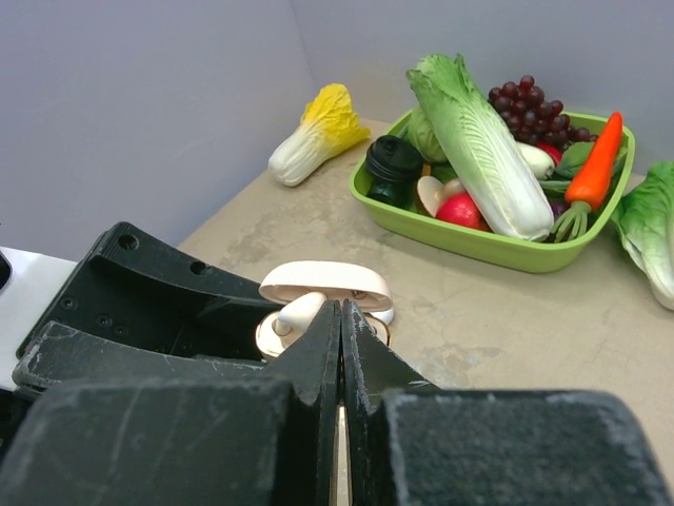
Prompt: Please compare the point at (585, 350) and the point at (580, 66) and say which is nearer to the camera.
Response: The point at (585, 350), by the look of it.

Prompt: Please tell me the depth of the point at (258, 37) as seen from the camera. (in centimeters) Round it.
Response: The point at (258, 37) sits about 78 centimeters away.

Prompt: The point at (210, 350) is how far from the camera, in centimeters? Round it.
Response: The camera is 20 centimeters from the point at (210, 350).

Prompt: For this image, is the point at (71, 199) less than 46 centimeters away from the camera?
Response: nope

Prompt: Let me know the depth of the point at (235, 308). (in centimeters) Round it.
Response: 18 centimeters, roughly.

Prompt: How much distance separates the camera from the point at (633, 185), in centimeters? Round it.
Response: Looks like 60 centimeters.

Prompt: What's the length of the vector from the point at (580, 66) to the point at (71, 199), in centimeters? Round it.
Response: Roughly 77 centimeters.

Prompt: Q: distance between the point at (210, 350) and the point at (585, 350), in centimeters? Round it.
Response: Approximately 43 centimeters.

